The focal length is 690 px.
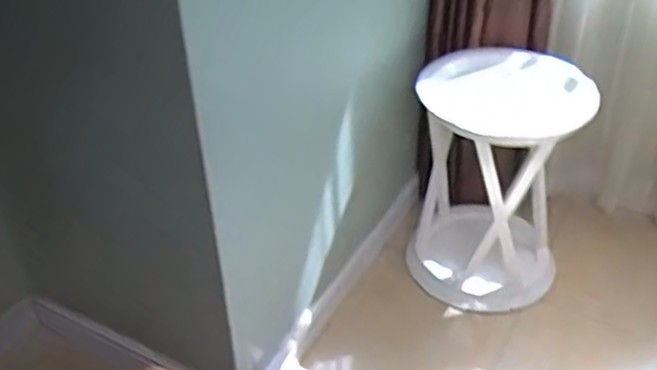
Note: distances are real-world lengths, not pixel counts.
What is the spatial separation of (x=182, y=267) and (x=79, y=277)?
218 mm

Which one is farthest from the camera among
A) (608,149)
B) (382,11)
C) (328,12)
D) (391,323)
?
(608,149)

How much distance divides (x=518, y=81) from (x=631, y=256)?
766mm

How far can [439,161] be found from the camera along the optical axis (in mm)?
1911

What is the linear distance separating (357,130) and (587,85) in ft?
1.842

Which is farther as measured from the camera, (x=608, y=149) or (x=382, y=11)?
(x=608, y=149)

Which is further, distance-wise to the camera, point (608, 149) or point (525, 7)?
point (608, 149)

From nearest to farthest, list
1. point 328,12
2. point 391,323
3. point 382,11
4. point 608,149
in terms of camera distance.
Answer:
point 328,12 < point 382,11 < point 391,323 < point 608,149

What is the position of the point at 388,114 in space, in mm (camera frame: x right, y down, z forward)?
(165, -191, 1899)

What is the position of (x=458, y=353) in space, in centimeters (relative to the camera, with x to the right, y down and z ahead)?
(33.0, 42.8, 176.2)

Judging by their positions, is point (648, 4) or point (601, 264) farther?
point (601, 264)

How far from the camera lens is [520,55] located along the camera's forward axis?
1.789m

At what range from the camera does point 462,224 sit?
204.4cm

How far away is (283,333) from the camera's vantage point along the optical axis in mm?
1624

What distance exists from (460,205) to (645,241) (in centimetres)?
56.5

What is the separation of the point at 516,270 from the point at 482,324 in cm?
16.9

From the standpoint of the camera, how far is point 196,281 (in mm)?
1528

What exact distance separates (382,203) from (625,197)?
0.713 metres

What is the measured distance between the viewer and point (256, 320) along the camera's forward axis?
153.1 centimetres

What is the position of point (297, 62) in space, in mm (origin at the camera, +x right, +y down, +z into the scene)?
(-64, -251, 1431)

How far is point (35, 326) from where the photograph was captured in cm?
160.7

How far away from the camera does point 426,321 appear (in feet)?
5.987

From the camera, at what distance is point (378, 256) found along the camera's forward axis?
1.970 m
